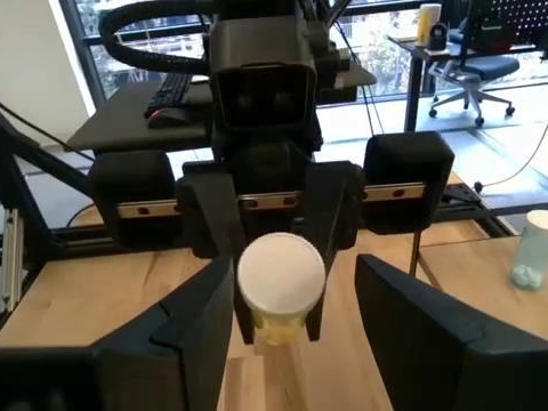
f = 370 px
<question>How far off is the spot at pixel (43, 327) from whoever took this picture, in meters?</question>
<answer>0.5 meters</answer>
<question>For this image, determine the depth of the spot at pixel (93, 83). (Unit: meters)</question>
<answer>3.3 meters</answer>
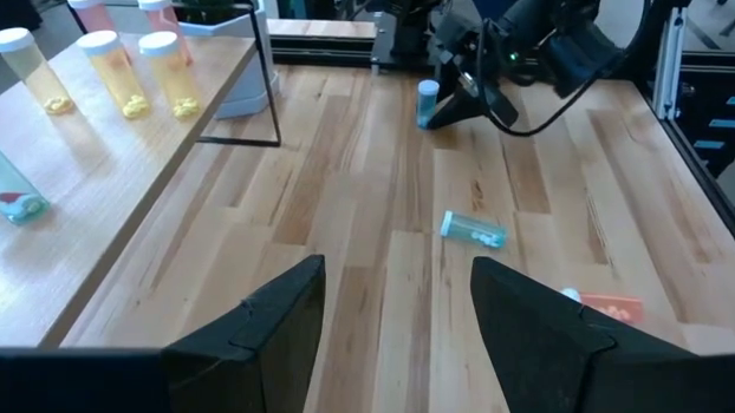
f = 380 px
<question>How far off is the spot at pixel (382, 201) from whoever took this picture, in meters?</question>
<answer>0.4 meters</answer>
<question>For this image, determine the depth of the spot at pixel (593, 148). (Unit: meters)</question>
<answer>0.5 meters</answer>
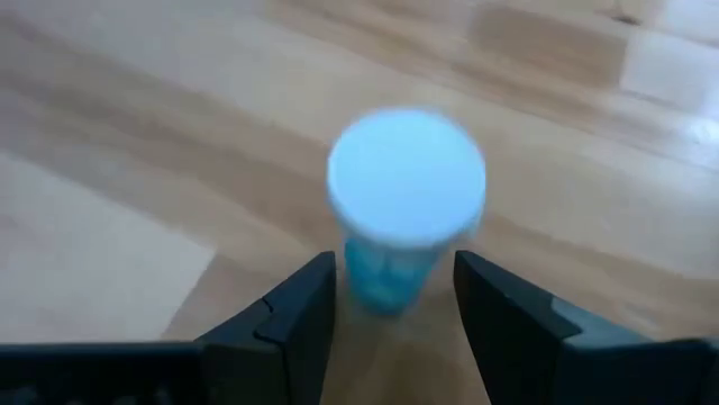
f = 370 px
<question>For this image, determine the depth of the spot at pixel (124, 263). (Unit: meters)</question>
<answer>0.1 meters</answer>
